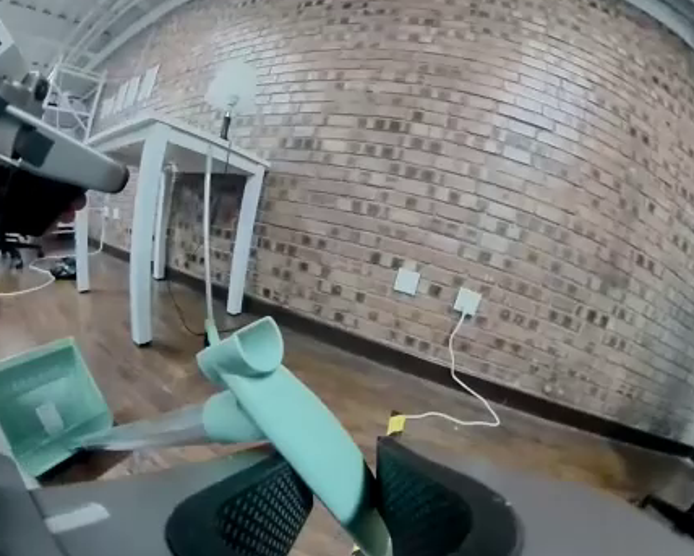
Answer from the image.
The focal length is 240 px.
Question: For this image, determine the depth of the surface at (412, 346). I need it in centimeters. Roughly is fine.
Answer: 94 cm

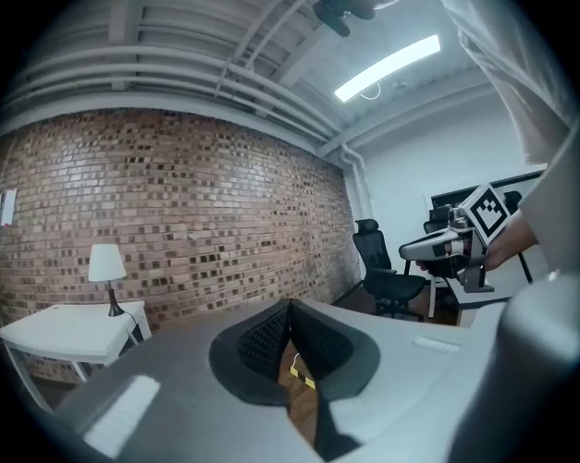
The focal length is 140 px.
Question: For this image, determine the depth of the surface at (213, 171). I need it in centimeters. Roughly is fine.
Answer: 101 cm

